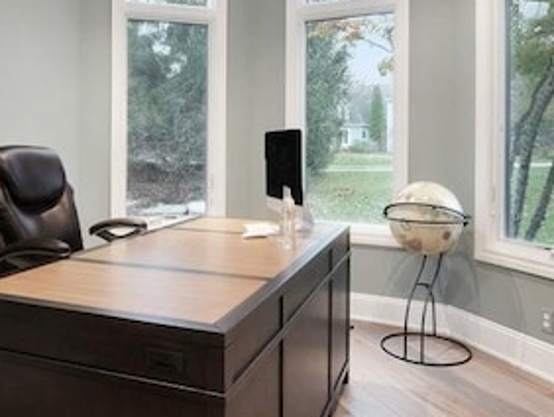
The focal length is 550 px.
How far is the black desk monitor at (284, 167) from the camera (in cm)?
242.2
